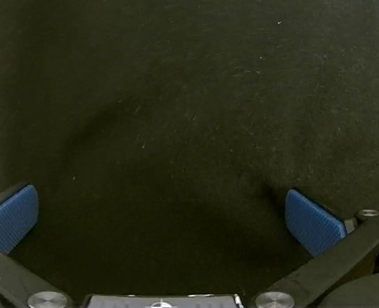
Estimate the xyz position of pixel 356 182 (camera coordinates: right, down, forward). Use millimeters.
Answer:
(79, 15, 174)

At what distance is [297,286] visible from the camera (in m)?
0.07

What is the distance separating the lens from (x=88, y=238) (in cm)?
15.3

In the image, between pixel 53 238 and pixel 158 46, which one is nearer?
pixel 53 238

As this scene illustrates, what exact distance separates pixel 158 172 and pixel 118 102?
3.8cm

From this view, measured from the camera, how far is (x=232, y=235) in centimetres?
15.9

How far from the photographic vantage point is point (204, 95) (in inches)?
7.18

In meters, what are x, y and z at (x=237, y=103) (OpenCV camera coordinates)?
(0.023, -0.024, 0.183)

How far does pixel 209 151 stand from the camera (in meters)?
0.17

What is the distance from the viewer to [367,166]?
6.96 inches

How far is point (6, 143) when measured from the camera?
164 mm

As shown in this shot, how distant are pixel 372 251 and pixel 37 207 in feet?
0.38

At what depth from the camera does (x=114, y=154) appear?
0.550 ft

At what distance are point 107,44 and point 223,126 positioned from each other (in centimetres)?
7.2

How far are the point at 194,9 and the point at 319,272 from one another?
164 mm

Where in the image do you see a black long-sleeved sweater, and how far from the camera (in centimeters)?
(211, 2), 20.5 centimeters

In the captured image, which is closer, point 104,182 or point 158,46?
point 104,182

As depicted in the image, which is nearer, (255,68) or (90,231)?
(90,231)
